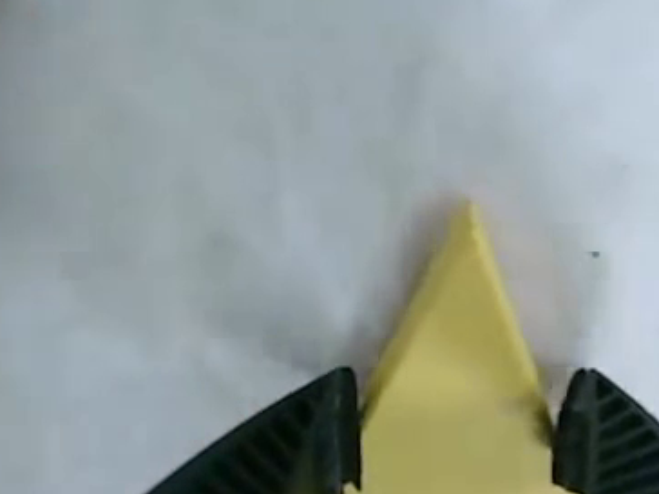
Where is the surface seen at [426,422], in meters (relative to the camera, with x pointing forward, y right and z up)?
(0.127, 0.015, -0.027)

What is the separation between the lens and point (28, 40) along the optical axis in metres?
0.115

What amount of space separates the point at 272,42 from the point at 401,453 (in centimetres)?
6.6

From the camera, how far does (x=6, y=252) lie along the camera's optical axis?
0.421 ft

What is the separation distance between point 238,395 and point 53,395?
3.2 cm

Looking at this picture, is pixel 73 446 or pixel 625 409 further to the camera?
pixel 73 446

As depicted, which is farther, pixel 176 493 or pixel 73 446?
pixel 73 446

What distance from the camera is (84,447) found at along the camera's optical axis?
147mm

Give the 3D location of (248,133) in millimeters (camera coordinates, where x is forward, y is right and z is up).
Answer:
(114, -11, 16)

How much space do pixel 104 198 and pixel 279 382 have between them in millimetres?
40

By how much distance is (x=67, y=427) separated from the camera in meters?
0.145

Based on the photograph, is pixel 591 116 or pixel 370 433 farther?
pixel 370 433

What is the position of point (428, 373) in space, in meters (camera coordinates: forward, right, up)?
(0.123, 0.015, -0.019)

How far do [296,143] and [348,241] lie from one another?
0.017m

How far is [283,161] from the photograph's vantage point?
0.115 meters

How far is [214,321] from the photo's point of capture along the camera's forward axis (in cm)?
13.0

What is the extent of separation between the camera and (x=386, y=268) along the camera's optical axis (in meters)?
0.122

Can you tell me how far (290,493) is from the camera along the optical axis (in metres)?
0.102

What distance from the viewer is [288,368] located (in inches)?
5.21

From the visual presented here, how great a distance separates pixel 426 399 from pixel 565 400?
0.021 metres

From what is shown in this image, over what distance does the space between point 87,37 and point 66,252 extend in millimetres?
33
